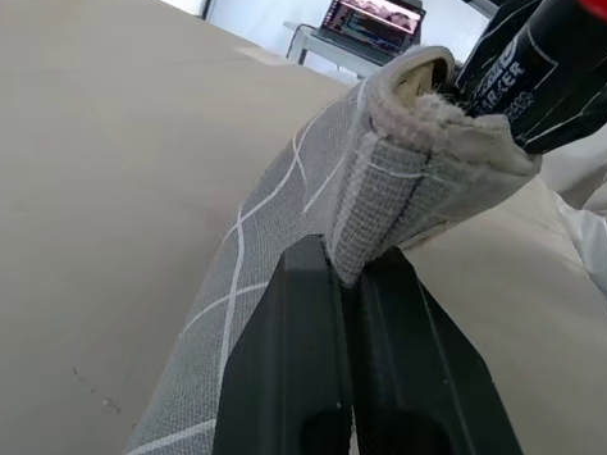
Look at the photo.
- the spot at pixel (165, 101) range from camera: 35.1 cm
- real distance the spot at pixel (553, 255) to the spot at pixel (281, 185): 32.4 cm
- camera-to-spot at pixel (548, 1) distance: 8.9 cm
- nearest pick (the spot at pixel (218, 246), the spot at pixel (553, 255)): the spot at pixel (218, 246)
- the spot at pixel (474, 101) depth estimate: 10.9 cm
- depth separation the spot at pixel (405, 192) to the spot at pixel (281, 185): 8.1 cm
